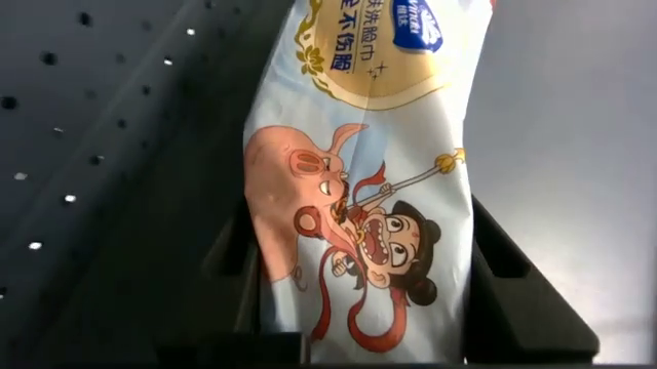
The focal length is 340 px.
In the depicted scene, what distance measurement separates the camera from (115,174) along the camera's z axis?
20.3 cm

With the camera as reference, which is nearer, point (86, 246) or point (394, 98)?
point (394, 98)

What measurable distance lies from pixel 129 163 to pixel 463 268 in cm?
20.2

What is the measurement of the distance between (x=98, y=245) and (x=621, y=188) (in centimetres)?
29.8

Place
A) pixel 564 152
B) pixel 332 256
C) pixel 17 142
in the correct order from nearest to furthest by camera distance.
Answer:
pixel 332 256 → pixel 17 142 → pixel 564 152

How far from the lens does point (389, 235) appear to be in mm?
94

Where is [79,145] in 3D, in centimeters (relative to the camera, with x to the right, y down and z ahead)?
(-13.1, -2.4, 18.0)

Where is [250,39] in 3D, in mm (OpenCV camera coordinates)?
(-57, -114, 256)

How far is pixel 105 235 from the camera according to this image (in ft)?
0.679

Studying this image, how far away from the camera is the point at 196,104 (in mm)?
238

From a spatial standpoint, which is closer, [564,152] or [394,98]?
[394,98]

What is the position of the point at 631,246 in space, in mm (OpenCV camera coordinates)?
(151, 28, 166)

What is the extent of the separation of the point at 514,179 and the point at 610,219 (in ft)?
0.158

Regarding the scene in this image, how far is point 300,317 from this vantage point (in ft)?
0.299

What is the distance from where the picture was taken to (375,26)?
0.117 m

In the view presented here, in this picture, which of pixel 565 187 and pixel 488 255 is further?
pixel 565 187

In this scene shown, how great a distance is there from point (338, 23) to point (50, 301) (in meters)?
0.214

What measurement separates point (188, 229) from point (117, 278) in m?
0.049

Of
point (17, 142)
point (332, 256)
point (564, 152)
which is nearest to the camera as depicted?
point (332, 256)

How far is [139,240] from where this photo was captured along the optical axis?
0.677 feet

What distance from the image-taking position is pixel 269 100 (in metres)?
0.118

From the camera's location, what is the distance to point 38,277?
18.2 centimetres

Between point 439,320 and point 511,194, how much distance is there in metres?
0.129
